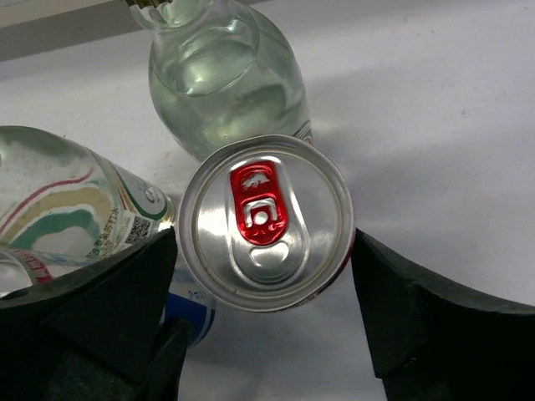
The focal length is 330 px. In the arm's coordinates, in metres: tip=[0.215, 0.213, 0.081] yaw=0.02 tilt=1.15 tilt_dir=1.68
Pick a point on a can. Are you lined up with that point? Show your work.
Can: pixel (266, 225)
Going straight down, the gripper lands at: (262, 239)
Error right in the picture ≈ 0.016 m
Error up in the picture ≈ -0.003 m
Picture right, in the arm's axes = (cos(yaw), sin(yaw)) = (cos(0.02), sin(0.02)) = (1.000, 0.020)
Picture up, in the arm's axes = (-sin(yaw), cos(yaw)) = (-0.020, 1.000)
Move = error right · picture right + error up · picture up = 0.016 · (1.000, 0.020) + (-0.003) · (-0.020, 1.000) = (0.016, -0.003) m
Goal = tip + move = (0.215, 0.213) + (0.016, -0.003) = (0.231, 0.210) m
Length of the move = √(0.016² + (-0.003)²) = 0.016 m
Lined up (within 0.02 m)? 0.016 < 0.02, so yes
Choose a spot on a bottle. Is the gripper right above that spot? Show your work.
Bottle: pixel (226, 79)
Going straight down, the gripper lands at: (262, 239)
Error right in the picture ≈ 0.001 m
Error up in the picture ≈ 0.048 m
Picture right, in the arm's axes = (cos(yaw), sin(yaw)) = (cos(0.02), sin(0.02)) = (1.000, 0.020)
Picture up, in the arm's axes = (-sin(yaw), cos(yaw)) = (-0.020, 1.000)
Move = error right · picture right + error up · picture up = 0.001 · (1.000, 0.020) + 0.048 · (-0.020, 1.000) = (0.000, 0.048) m
Goal = tip + move = (0.215, 0.213) + (0.000, 0.048) = (0.215, 0.261) m
Length of the move = √(0.000² + 0.048²) = 0.048 m
Lined up (within 0.02 m)? 0.048 ≥ 0.02, so no
